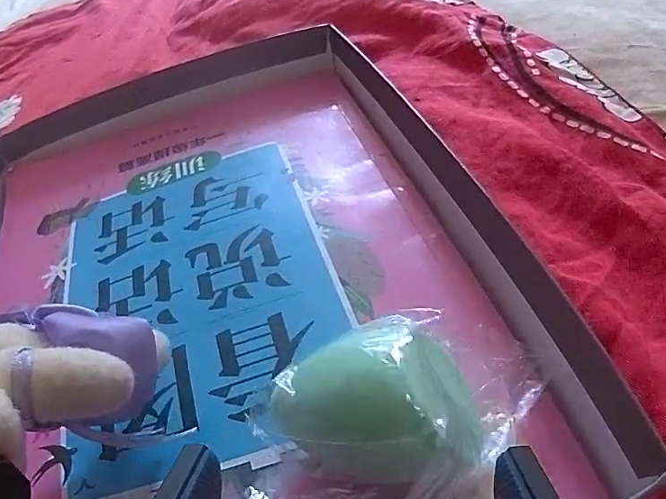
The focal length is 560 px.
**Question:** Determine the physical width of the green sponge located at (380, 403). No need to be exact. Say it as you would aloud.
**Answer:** Forty-five millimetres

